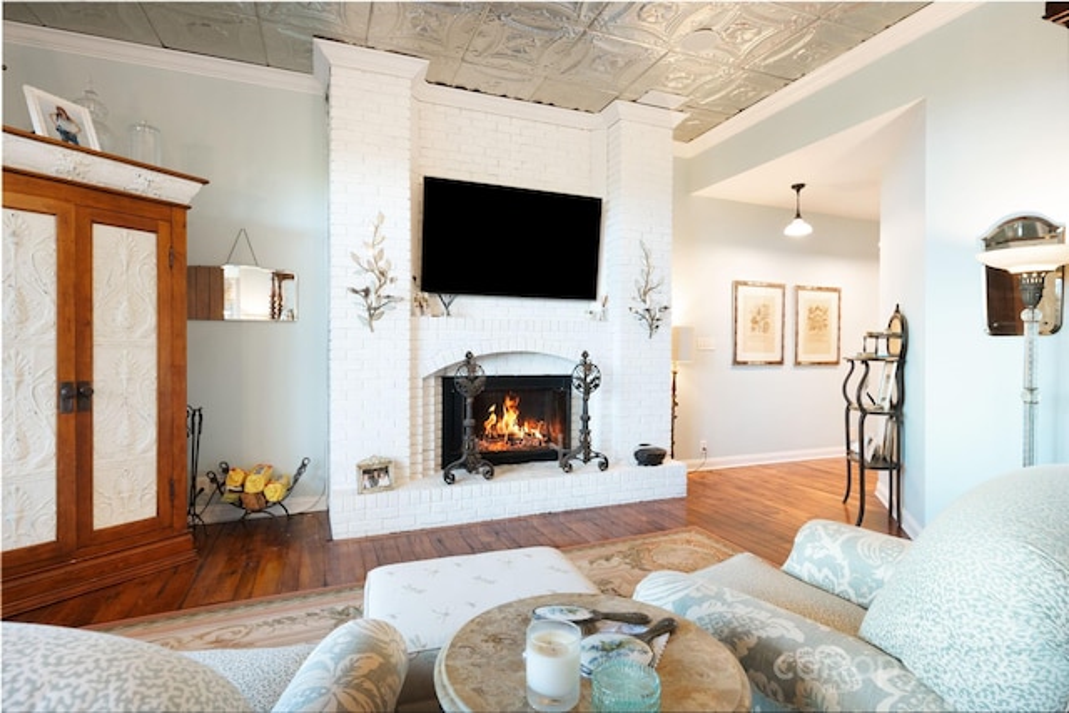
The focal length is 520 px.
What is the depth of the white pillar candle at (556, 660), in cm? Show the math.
Edges: (552, 619), (551, 712)
Actual size ≈ 16.1 cm
Apparent size = √((552 − 551)² + (712 − 619)²) = 93 px
Distance from the camera = focal length × actual size ÷ apparent size = 520 × 16.1 ÷ 93 = 90.0 cm
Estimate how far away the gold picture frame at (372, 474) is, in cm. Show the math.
Edges: (356, 474), (393, 474)
Actual size ≈ 23.6 cm
Apparent size = 393 − 356 = 37 px
Distance from the camera = focal length × actual size ÷ apparent size = 520 × 23.6 ÷ 37 = 331.7 cm
